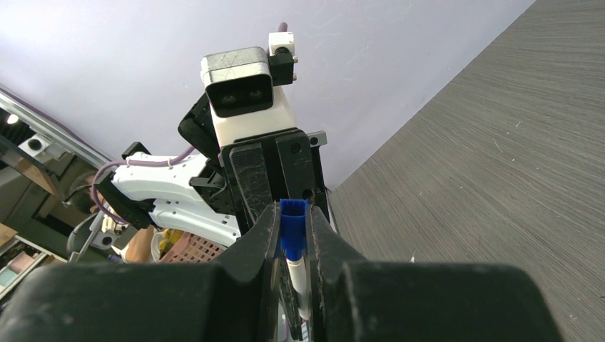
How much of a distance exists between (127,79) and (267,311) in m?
0.711

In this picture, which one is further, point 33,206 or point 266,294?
point 33,206

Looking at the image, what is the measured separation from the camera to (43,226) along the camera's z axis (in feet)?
11.371

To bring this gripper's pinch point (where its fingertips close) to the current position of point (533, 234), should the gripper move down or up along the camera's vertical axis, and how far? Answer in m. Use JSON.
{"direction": "down", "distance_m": 0.046}

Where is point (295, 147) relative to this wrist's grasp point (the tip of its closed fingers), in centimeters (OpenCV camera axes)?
(0.1, -3.6, 5.8)

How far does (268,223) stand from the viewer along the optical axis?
0.115 meters

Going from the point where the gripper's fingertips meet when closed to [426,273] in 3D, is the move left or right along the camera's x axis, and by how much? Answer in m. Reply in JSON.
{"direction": "right", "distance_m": 0.017}

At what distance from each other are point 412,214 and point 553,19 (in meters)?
0.412

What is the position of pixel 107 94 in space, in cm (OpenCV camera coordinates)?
(-41.1, -17.3, 65.7)

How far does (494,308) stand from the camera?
0.102ft

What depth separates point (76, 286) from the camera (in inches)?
1.28

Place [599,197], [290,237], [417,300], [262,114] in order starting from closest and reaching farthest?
[417,300]
[290,237]
[262,114]
[599,197]

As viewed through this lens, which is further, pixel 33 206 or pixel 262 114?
pixel 33 206

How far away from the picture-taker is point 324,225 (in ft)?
0.370

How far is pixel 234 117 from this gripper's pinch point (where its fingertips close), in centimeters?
10.3

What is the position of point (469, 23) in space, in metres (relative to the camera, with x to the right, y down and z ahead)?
(0.361, -0.320, 0.644)

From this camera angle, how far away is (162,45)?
62.4cm

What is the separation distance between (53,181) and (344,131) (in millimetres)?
644

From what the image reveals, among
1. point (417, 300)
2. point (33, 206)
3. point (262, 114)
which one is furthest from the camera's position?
point (33, 206)

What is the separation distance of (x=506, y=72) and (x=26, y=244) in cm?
447.0

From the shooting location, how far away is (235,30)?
0.623 m

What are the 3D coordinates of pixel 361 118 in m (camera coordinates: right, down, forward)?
(0.146, -0.131, 0.720)

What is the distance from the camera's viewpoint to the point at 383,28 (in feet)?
2.100

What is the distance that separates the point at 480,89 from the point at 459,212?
26.7cm

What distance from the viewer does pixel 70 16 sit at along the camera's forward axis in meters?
0.591

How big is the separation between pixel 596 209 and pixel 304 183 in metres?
0.299

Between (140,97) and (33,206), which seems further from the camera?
(33,206)
